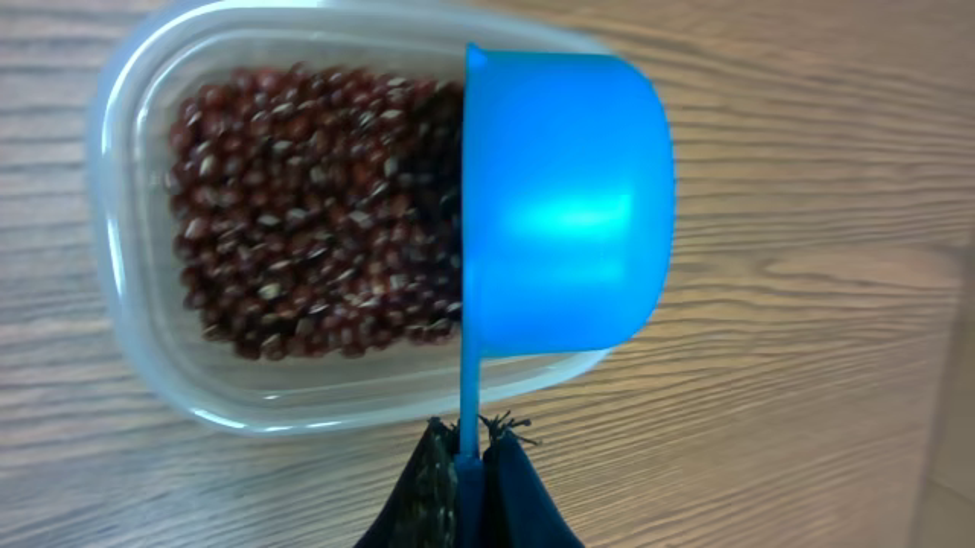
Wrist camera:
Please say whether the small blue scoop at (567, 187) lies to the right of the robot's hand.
yes
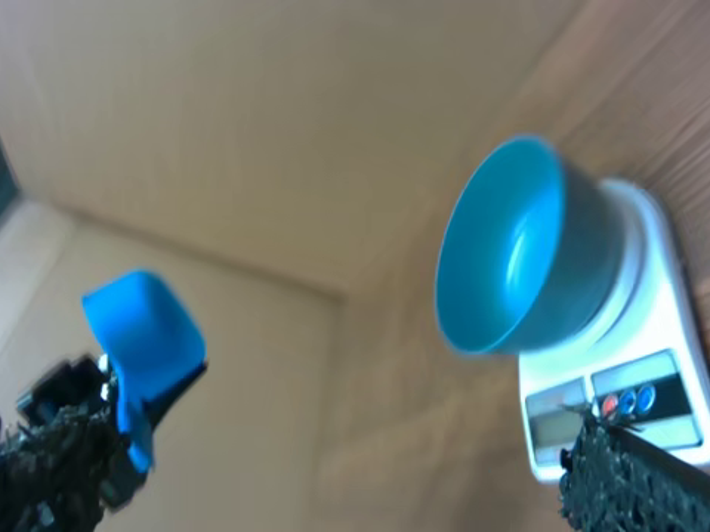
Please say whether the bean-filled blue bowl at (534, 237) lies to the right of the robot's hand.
yes
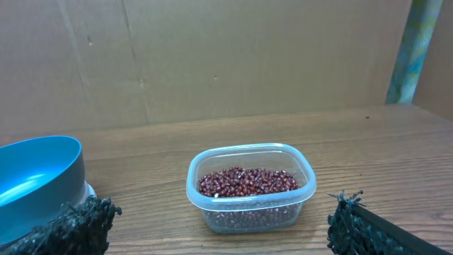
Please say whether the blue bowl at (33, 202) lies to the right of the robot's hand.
no
